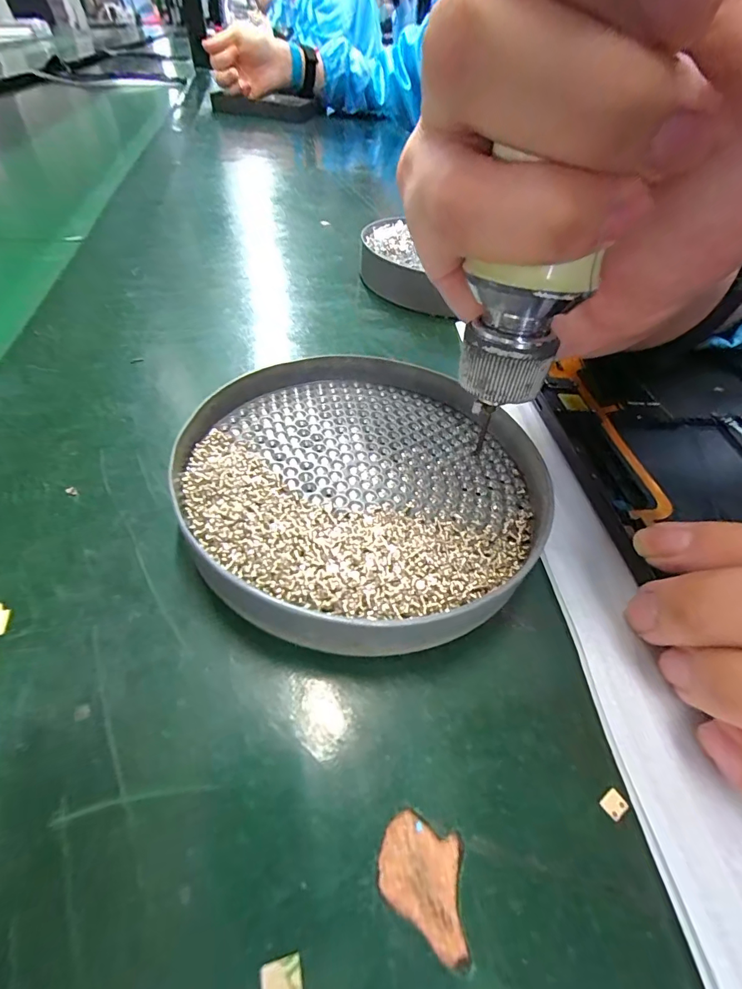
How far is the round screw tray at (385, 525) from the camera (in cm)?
14.0
